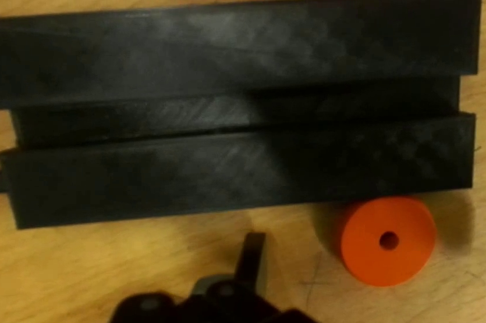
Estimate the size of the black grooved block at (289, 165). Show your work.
Physical span ≈ 15.0 cm
Edges: (8, 189), (472, 150)
Span in the image = √((472 − 8)² + (189 − 150)²) = 466 px
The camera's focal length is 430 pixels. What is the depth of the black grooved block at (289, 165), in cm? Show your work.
Depth = focal length × physical span / span in the image = 430 × 15.0 / 466 = 13.8 cm
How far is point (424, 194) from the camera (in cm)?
16.1
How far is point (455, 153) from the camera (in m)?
0.142
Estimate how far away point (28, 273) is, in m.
0.156
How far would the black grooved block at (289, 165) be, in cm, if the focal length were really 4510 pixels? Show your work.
Depth = focal length × physical span / span in the image = 4510 × 15.0 / 466 = 145.2 cm
